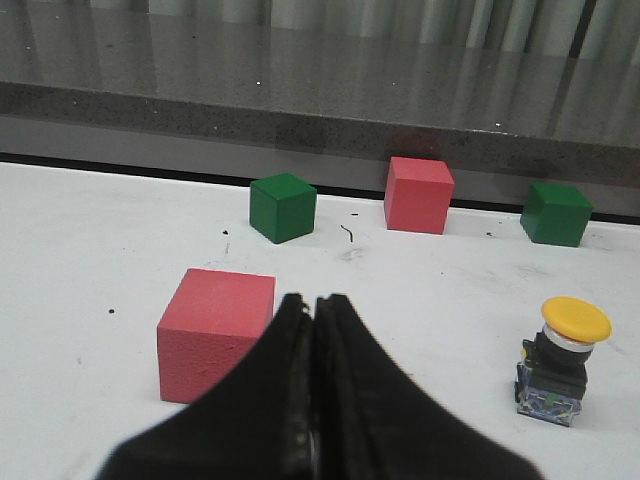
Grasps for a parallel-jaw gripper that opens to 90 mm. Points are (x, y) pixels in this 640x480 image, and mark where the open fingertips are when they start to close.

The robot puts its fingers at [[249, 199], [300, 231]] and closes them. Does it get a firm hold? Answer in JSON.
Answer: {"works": true}

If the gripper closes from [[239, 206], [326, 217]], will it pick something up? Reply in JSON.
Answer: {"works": true}

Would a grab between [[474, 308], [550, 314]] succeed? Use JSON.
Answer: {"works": false, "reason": "misses"}

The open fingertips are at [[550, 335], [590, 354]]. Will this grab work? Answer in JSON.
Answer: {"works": false, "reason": "too_narrow"}

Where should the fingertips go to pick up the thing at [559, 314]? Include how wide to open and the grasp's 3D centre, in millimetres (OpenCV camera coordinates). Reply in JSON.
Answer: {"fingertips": [[513, 330], [614, 376]], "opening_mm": 60, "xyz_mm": [150, 84, 308]}

